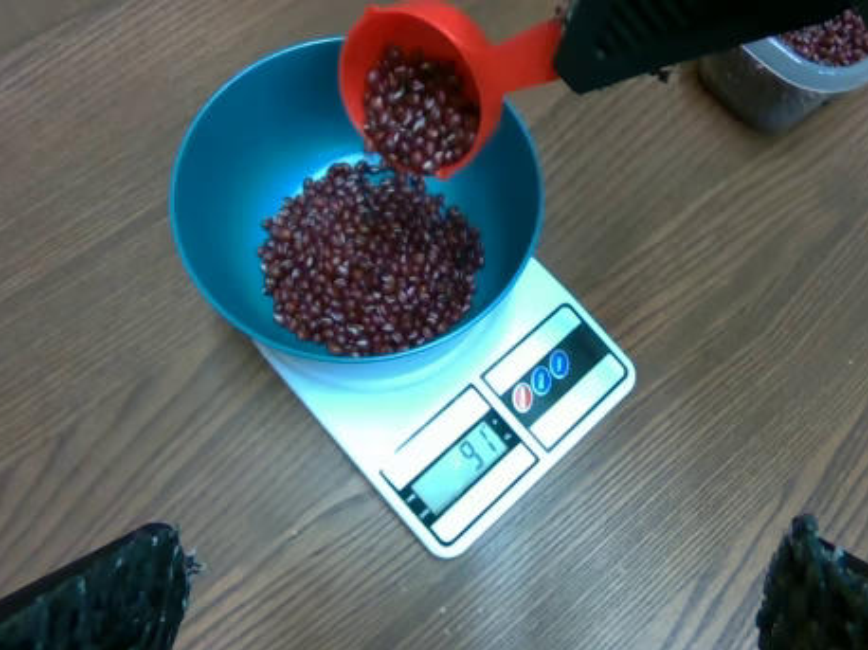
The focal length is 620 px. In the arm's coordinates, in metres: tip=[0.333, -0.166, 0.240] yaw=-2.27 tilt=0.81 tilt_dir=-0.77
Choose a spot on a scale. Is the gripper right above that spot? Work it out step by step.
Scale: pixel (524, 410)
Spot straight below the gripper: (452, 564)
Gap right in the picture: about 0.036 m
Gap up in the picture: about 0.080 m
Picture right, in the arm's axes = (cos(yaw), sin(yaw)) = (cos(-2.27), sin(-2.27)) = (-0.644, -0.765)
Picture up, in the arm's axes = (-sin(yaw), cos(yaw)) = (0.765, -0.644)
Move = gap right * picture right + gap up * picture up = 0.036 * (-0.644, -0.765) + 0.080 * (0.765, -0.644) = (0.038, -0.079) m
New position = tip + move = (0.333, -0.166) + (0.038, -0.079) = (0.371, -0.245) m
Length of the move = sqrt(0.038^2 + (-0.079)^2) = 0.088 m
Lined up (within 0.02 m)? 0.088 >= 0.02, so no
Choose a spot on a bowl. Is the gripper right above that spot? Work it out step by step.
Bowl: pixel (220, 209)
Spot straight below the gripper: (452, 564)
Gap right in the picture: about -0.120 m
Gap up in the picture: about 0.164 m
Picture right, in the arm's axes = (cos(yaw), sin(yaw)) = (cos(-2.27), sin(-2.27)) = (-0.644, -0.765)
Picture up, in the arm's axes = (-sin(yaw), cos(yaw)) = (0.765, -0.644)
Move = gap right * picture right + gap up * picture up = -0.120 * (-0.644, -0.765) + 0.164 * (0.765, -0.644) = (0.203, -0.014) m
New position = tip + move = (0.333, -0.166) + (0.203, -0.014) = (0.536, -0.180) m
Length of the move = sqrt(0.203^2 + (-0.014)^2) = 0.203 m
Lined up (within 0.02 m)? 0.203 >= 0.02, so no
